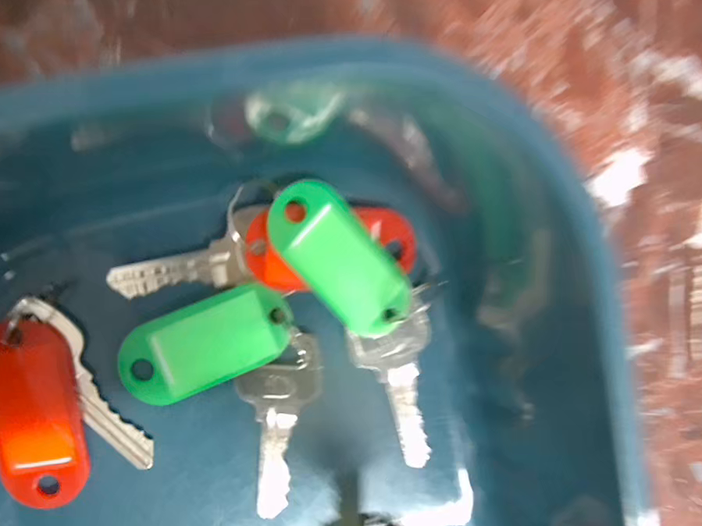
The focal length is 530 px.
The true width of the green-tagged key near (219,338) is 22mm.
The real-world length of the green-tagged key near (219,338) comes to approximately 49mm.
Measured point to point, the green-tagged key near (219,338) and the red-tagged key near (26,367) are 48mm apart.
